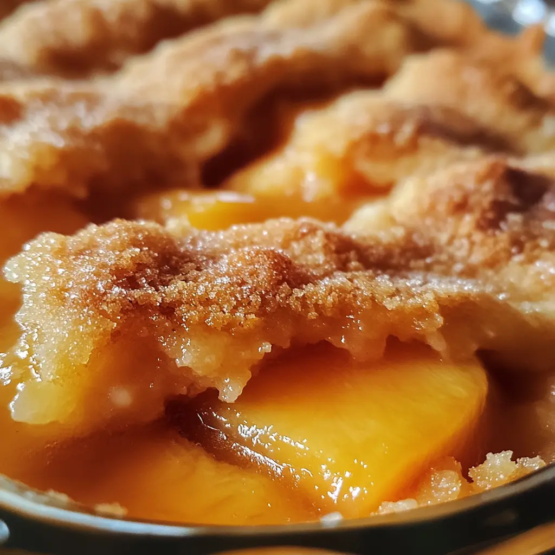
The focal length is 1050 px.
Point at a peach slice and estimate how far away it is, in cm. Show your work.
Location: (345, 421)
Edges: (185, 433), (483, 408)
Size in pixels = sqrt((483 - 185)^2 + (433 - 408)^2) = 299 px
True size ≈ 4.5 cm
Depth = focal length * true size / size in pixels = 1050 * 4.5 / 299 = 15.8 cm
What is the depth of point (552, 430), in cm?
16.6
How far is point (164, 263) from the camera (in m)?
0.168
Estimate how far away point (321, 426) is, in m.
0.156
